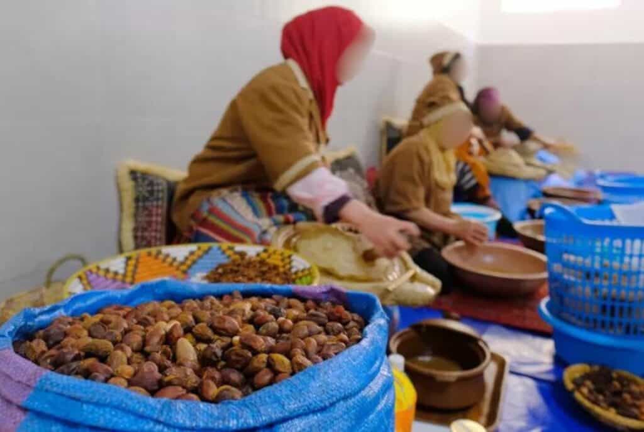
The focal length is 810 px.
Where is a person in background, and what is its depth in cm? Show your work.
Pixel: (284, 146)
Endpoints: (239, 241), (346, 9)
Size in pixels = sqrt((346 - 239)^2 + (241 - 9)^2) = 255 px
True size ≈ 74.7 cm
Depth = focal length * true size / size in pixels = 810 * 74.7 / 255 = 237.3 cm
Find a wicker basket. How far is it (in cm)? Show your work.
Pixel: (385, 289)
Endpoints: (276, 234), (434, 297)
Size in pixels = sqrt((434 - 276)^2 + (297 - 234)^2) = 170 px
True size ≈ 42.7 cm
Depth = focal length * true size / size in pixels = 810 * 42.7 / 170 = 203.5 cm
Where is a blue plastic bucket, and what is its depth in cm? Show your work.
Pixel: (479, 216)
Endpoints: (453, 204), (497, 223)
Size in pixels = sqrt((497 - 453)^2 + (223 - 204)^2) = 48 px
True size ≈ 21.1 cm
Depth = focal length * true size / size in pixels = 810 * 21.1 / 48 = 356.1 cm
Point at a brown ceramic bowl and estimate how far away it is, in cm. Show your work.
Pixel: (497, 268)
Endpoints: (443, 255), (546, 276)
Size in pixels = sqrt((546 - 443)^2 + (276 - 255)^2) = 105 px
True size ≈ 34.1 cm
Depth = focal length * true size / size in pixels = 810 * 34.1 / 105 = 263.1 cm
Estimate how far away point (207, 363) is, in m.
1.31
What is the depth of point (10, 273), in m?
2.10
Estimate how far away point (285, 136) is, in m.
2.20
